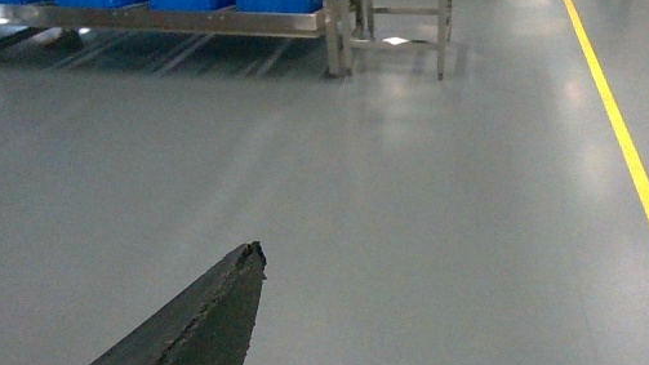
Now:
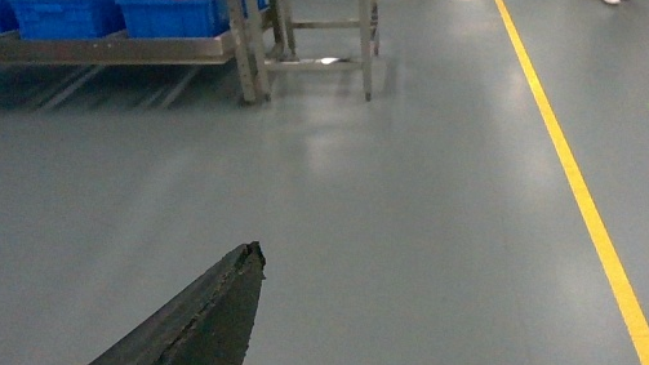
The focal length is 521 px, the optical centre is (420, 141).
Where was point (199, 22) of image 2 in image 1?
[298, 0]
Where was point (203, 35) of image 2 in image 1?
[300, 11]
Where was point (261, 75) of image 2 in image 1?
[345, 51]
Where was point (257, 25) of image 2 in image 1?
[346, 6]
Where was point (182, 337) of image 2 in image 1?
on the gripper
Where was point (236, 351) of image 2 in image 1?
on the gripper
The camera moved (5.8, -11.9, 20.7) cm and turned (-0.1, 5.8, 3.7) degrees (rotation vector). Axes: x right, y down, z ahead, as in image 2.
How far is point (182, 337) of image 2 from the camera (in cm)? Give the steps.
Match in image 1: it moves with the camera, so can't triangulate
Depth ≈ 7.2 cm
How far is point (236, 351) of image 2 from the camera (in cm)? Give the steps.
Match in image 1: it moves with the camera, so can't triangulate
Depth ≈ 8.9 cm
